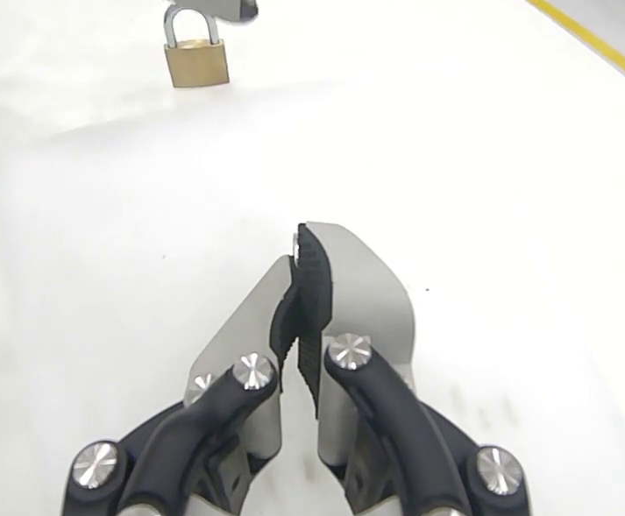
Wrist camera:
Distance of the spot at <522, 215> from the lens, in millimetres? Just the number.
262

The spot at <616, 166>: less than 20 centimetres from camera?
No.

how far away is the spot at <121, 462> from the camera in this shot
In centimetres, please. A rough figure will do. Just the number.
7

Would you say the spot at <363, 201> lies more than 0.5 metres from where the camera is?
No.

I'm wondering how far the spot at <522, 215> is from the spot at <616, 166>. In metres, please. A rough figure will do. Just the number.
0.10

